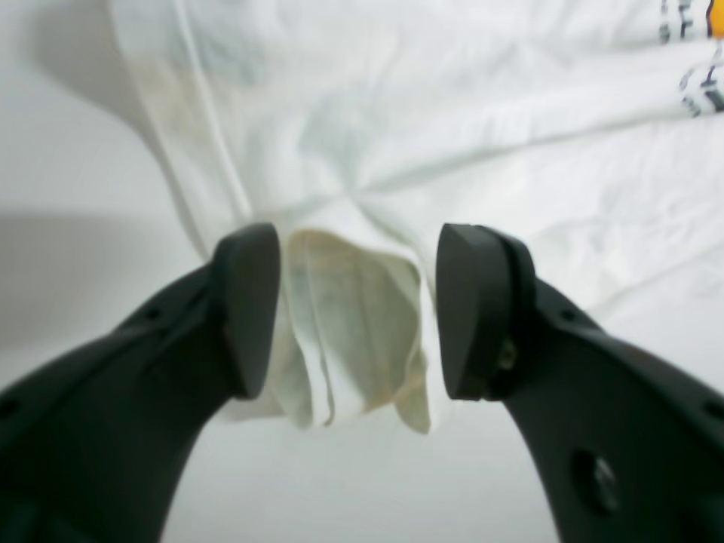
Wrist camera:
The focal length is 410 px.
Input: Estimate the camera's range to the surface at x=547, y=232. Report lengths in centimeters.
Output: Around 23.9 cm.
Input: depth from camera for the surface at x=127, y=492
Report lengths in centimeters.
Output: That's 6.7 cm.
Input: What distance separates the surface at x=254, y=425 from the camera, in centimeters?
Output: That's 22.3 cm.
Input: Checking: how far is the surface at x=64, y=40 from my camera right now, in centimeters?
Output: It's about 17.3 cm away.
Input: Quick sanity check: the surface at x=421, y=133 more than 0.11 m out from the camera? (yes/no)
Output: yes
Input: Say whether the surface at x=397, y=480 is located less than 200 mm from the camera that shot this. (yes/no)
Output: no
